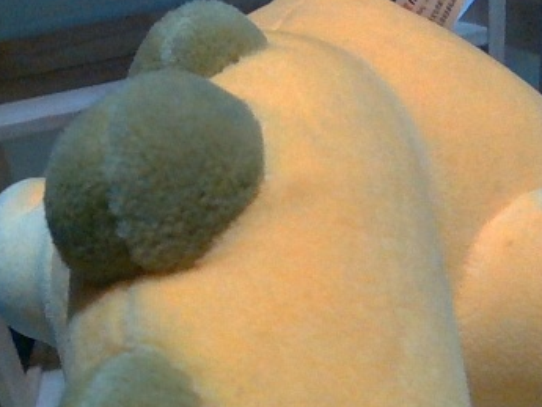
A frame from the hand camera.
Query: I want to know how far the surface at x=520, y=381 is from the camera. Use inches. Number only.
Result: 4.5
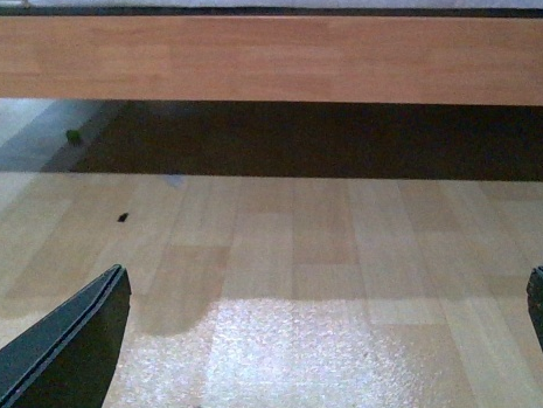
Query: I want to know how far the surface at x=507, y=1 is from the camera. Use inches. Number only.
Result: 32.6
